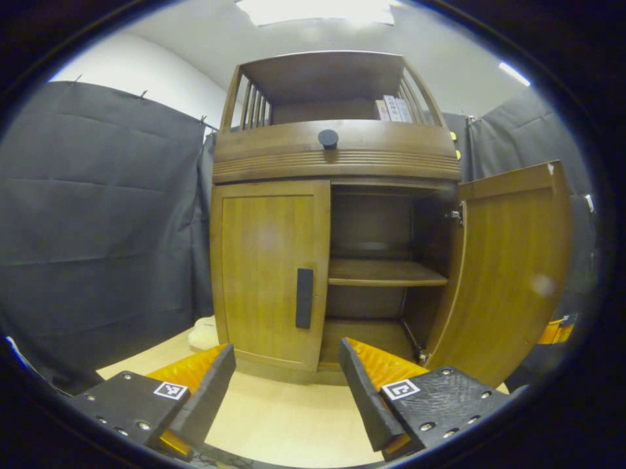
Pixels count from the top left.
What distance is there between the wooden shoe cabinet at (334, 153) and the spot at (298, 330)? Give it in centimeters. around 34.1 centimeters
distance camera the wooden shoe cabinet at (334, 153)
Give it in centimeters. around 30.0 centimeters
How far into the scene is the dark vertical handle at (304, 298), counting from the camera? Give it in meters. around 0.319 meters
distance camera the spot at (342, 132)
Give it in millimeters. around 299 millimeters
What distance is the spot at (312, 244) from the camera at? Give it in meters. around 0.319 meters
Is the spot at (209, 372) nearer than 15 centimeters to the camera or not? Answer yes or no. yes
